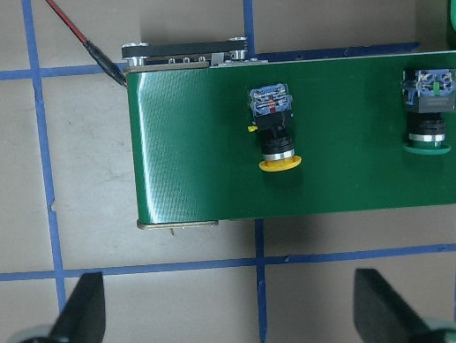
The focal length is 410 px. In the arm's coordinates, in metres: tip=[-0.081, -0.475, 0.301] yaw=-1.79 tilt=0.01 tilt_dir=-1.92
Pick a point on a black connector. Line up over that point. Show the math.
Black connector: pixel (106, 64)
Going straight down, the gripper lands at: (206, 163)
Gap right in the picture ≈ -0.105 m
Gap up in the picture ≈ 0.100 m
Picture right, in the arm's axes = (cos(yaw), sin(yaw)) = (cos(-1.79), sin(-1.79)) = (-0.217, -0.976)
Picture up, in the arm's axes = (-sin(yaw), cos(yaw)) = (0.976, -0.217)
Move = gap right × picture right + gap up × picture up = -0.105 × (-0.217, -0.976) + 0.100 × (0.976, -0.217) = (0.120, 0.081) m
New position = tip + move = (-0.081, -0.475) + (0.120, 0.081) = (0.039, -0.394) m
Length of the move = √(0.120² + 0.081²) = 0.145 m
Already lined up (within 0.02 m)? 0.145 ≥ 0.02, so no
